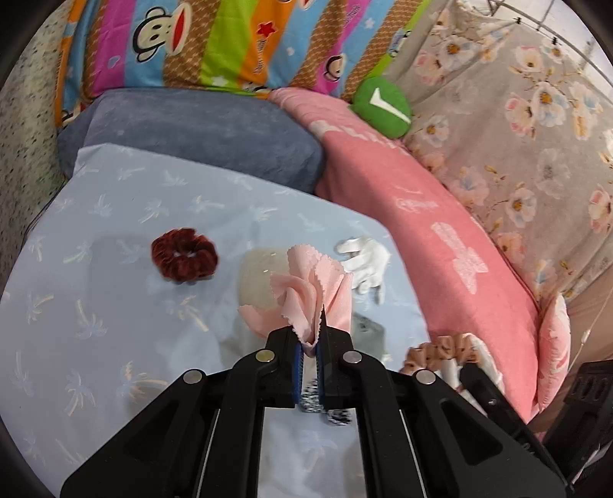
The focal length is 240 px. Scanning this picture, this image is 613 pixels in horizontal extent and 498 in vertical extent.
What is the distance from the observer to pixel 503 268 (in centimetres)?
73.4

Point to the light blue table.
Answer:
(96, 307)

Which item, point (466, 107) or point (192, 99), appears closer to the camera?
point (192, 99)

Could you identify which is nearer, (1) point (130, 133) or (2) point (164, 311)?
(2) point (164, 311)

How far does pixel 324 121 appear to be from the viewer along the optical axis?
728 millimetres

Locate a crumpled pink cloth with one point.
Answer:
(310, 291)

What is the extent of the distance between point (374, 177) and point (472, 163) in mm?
676

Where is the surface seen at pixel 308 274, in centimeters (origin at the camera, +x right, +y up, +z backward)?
(-0.2, -1.3, -12.6)

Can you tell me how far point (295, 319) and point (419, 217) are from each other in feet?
1.832

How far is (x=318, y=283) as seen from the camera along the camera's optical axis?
120mm

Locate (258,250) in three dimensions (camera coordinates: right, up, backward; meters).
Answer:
(-0.073, 0.000, -0.320)

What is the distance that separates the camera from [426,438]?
4.5 cm

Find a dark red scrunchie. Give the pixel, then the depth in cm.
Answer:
[184, 259], 22.8 cm

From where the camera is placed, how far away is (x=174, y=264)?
22.1cm

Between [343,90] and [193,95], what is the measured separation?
729 millimetres

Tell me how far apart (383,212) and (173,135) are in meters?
0.535

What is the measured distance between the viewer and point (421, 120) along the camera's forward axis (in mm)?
1012

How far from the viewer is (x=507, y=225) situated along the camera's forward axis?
31.45 inches

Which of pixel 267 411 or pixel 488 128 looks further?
pixel 488 128

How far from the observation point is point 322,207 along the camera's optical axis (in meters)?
0.459
